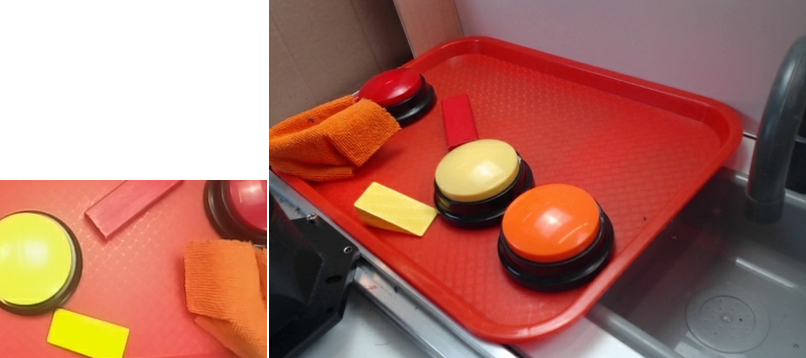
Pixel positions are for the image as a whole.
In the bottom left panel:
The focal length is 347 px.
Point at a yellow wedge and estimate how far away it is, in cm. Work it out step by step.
Pixel: (89, 337)
Opposite edges: (50, 325), (125, 348)
Size in pixels = sqrt((125 - 50)^2 + (348 - 325)^2) = 78 px
Physical size: about 6.7 cm
Depth = focal length * physical size / size in pixels = 347 * 6.7 / 78 = 29.8 cm
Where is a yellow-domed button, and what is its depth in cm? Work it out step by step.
Pixel: (26, 261)
Opposite edges: (18, 212), (39, 314)
Size in pixels = sqrt((39 - 18)^2 + (314 - 212)^2) = 104 px
Physical size: about 8.7 cm
Depth = focal length * physical size / size in pixels = 347 * 8.7 / 104 = 29.0 cm
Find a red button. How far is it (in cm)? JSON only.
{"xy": [259, 192], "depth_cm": 26.9}
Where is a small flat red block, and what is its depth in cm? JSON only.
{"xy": [136, 194], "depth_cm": 29.6}
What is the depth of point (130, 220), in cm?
30.1
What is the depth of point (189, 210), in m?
0.305
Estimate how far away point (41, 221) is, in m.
0.284
